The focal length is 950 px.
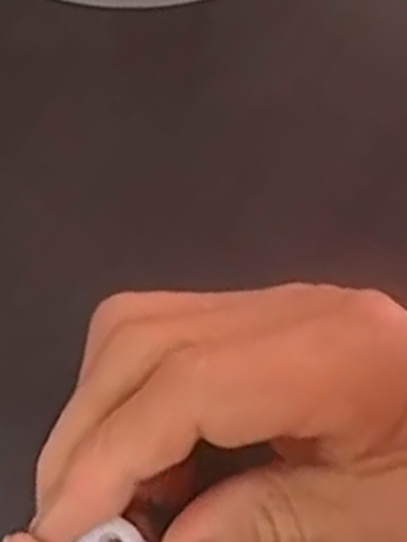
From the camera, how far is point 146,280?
1.111 feet

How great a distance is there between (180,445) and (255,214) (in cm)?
15.4

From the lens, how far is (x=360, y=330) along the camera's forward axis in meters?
0.209

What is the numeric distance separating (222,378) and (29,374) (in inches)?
5.23

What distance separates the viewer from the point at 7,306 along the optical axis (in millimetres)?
331

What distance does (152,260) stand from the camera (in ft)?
1.116

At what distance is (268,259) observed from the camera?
344 millimetres

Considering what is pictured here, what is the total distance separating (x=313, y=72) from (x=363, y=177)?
0.047 metres

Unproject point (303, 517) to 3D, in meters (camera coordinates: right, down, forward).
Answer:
(0.021, 0.052, 0.215)

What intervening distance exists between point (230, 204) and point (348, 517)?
156mm

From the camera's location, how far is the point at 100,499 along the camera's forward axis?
0.685ft

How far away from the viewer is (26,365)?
32.2 cm

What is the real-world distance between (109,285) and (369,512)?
0.148 m

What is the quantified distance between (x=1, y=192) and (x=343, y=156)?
0.127 meters

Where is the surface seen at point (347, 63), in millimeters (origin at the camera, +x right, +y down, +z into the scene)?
(56, -81, 367)

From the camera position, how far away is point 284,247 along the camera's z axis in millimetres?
344

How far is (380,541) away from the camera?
0.214 metres

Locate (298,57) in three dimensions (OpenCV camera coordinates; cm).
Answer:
(3.7, -8.3, 36.5)
